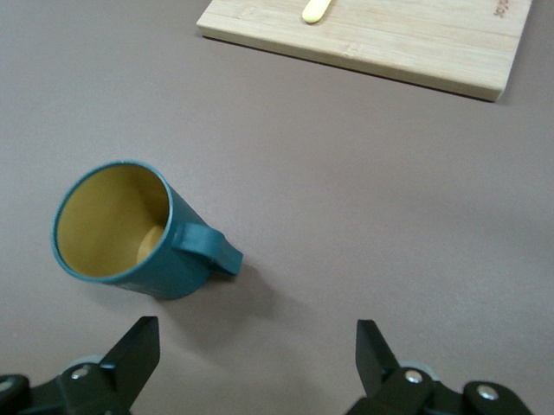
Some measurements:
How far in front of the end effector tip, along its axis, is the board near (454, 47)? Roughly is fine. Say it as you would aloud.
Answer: seventeen centimetres
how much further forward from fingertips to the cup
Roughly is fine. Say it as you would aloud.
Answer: eleven centimetres
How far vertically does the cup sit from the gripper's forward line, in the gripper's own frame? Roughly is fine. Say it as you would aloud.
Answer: up by three centimetres
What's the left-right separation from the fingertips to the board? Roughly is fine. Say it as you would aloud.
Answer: right by eighteen centimetres
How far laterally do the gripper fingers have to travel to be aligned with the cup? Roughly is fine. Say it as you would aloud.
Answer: left by eleven centimetres
